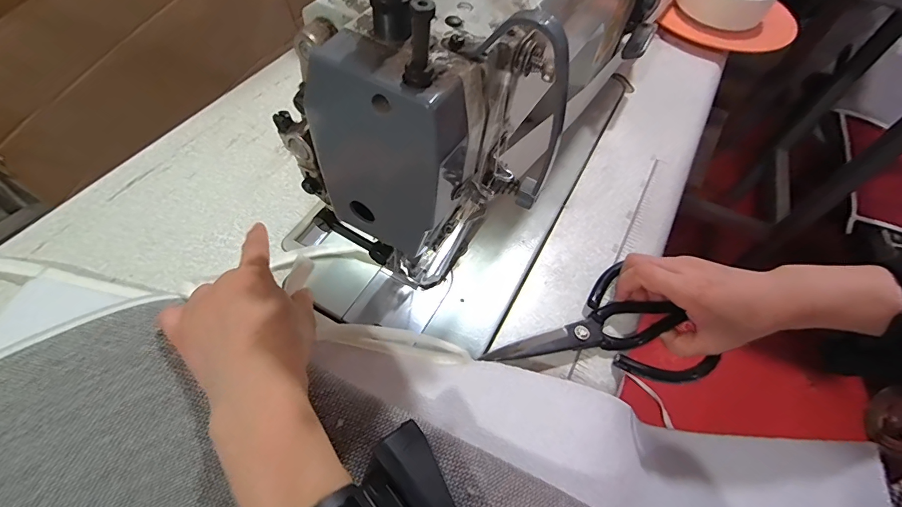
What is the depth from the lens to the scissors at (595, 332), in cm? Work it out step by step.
Opposite edges: (492, 350), (705, 375)
Actual size parallel to the image plane ~ 18.0 cm
Size in pixels = sqrt((705 - 492)**2 + (375 - 350)**2) = 214 px
Focal length ~ 420 px
Distance from the camera = focal length * actual size / size in pixels = 420 * 18.0 / 214 = 35.3 cm
